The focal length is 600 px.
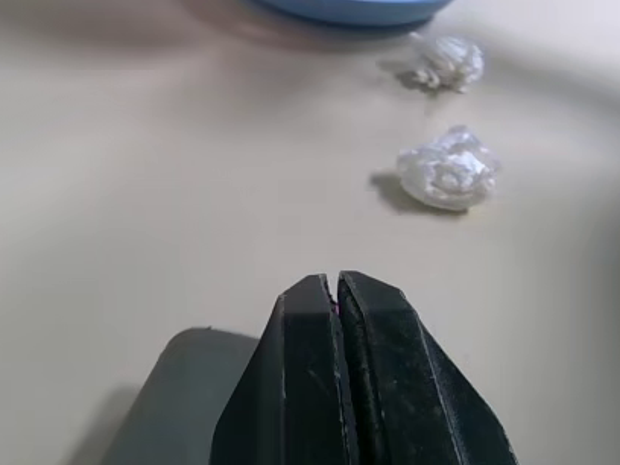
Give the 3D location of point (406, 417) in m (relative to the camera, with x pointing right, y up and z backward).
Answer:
(0.010, -0.019, -0.063)

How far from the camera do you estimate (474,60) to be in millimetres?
373

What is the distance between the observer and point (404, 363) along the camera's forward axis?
6.9cm

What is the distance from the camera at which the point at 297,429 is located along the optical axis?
61 millimetres

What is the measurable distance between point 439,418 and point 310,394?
0.014m

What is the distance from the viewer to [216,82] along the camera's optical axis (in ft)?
1.073

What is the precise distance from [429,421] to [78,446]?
13.1cm

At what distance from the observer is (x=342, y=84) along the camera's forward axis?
1.148ft

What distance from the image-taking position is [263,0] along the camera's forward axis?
39.4cm

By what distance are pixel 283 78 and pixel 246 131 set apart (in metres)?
0.059

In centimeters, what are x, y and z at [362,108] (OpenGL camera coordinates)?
(2.9, 6.8, -33.5)

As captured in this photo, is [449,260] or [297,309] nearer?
[297,309]

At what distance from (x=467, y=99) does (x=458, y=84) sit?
1.1 centimetres

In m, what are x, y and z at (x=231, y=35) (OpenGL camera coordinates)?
(-0.049, 0.122, -0.369)

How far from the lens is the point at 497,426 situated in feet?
0.216

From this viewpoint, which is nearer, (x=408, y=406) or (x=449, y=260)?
(x=408, y=406)

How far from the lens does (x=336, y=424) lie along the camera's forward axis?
6.2 cm

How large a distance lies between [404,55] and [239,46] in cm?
10.7

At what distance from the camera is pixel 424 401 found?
0.213 feet

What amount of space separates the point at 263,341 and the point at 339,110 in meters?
0.268
